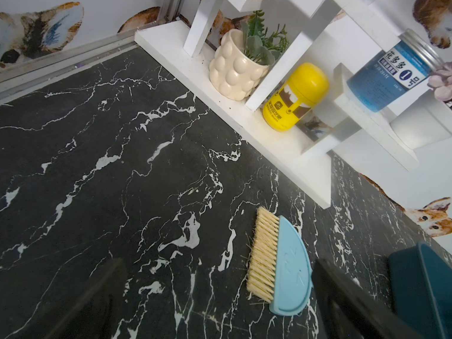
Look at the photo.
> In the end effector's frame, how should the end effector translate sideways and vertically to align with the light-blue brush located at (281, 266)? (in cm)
8.2 centimeters right; 15.6 centimeters down
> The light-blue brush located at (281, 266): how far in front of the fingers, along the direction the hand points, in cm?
Approx. 11.5 centimeters
